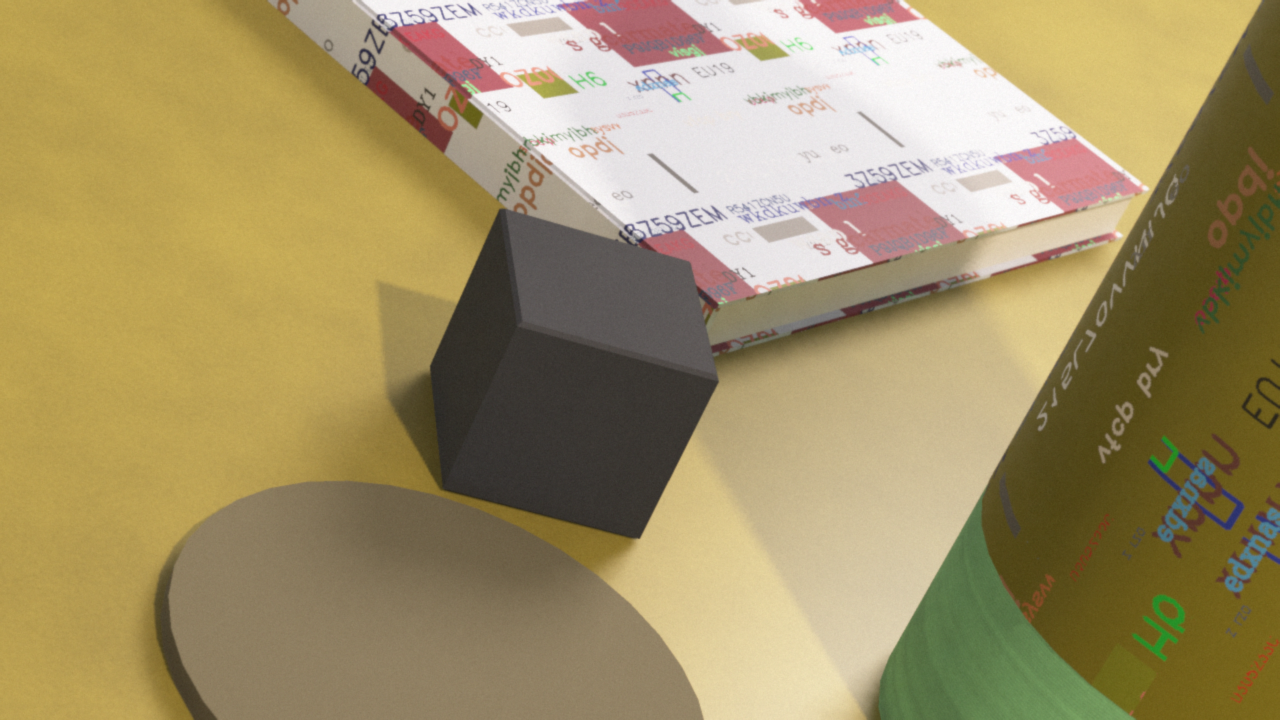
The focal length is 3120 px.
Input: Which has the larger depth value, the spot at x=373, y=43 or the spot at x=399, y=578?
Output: The spot at x=373, y=43.
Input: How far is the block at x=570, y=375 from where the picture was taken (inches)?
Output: Roughly 20.2 in.
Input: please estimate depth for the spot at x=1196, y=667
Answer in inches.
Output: Roughly 18.4 in.
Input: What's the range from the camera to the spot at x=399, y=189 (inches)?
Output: Roughly 23.7 in.
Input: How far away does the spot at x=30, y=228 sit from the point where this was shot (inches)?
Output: Roughly 21.3 in.
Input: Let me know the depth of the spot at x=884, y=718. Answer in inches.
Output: Roughly 20.4 in.
